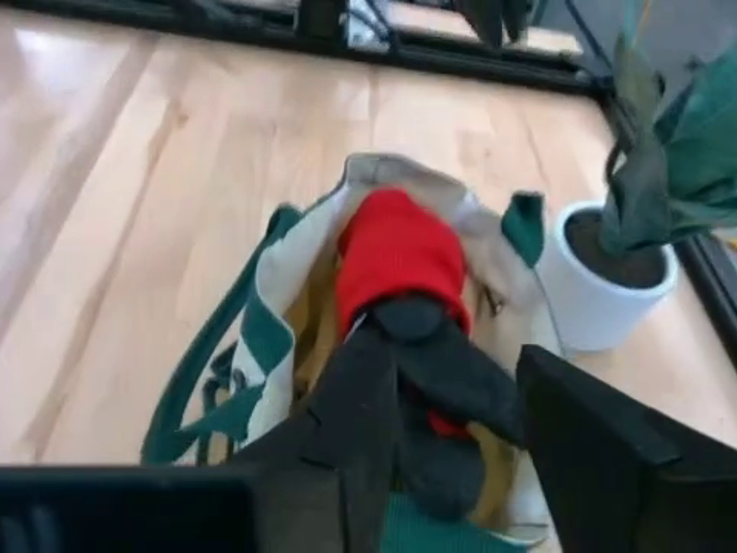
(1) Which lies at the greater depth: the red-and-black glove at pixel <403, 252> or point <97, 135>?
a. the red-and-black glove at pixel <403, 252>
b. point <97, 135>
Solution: b. point <97, 135>
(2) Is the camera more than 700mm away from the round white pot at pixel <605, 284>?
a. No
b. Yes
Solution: a. No
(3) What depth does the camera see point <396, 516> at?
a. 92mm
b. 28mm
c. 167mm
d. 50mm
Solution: c. 167mm
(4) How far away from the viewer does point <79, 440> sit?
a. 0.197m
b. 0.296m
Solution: b. 0.296m
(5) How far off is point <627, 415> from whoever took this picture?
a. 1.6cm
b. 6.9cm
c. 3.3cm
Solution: b. 6.9cm
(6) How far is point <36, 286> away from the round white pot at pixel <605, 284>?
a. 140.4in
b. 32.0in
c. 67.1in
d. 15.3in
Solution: d. 15.3in
